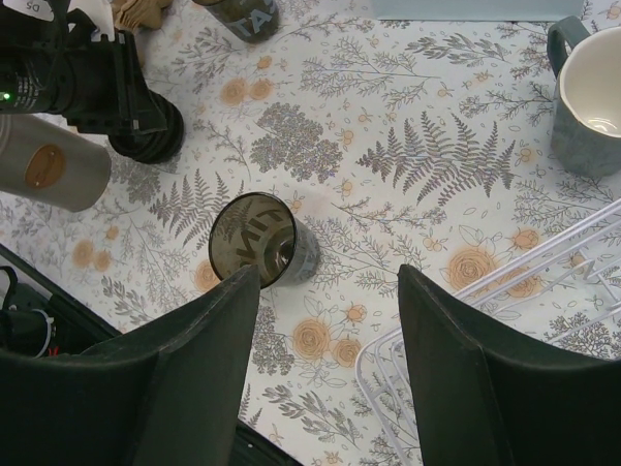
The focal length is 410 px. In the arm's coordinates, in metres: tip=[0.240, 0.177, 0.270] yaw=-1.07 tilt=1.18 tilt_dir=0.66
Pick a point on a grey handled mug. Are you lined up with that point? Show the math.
Grey handled mug: pixel (607, 120)
Going straight down, the gripper lands at: (427, 314)
Gap right in the picture: about 0.160 m
Gap up in the picture: about 0.148 m
Picture right, in the arm's axes = (cos(yaw), sin(yaw)) = (cos(-1.07), sin(-1.07)) = (0.480, -0.877)
Picture up, in the arm's axes = (-sin(yaw), cos(yaw)) = (0.877, 0.480)
Move = gap right * picture right + gap up * picture up = 0.160 * (0.480, -0.877) + 0.148 * (0.877, 0.480) = (0.207, -0.069) m
Target = tip + move = (0.240, 0.177) + (0.207, -0.069) = (0.447, 0.108) m
Length of the move = sqrt(0.207^2 + (-0.069)^2) = 0.218 m
Lined up (within 0.02 m)? 0.218 >= 0.02, so no
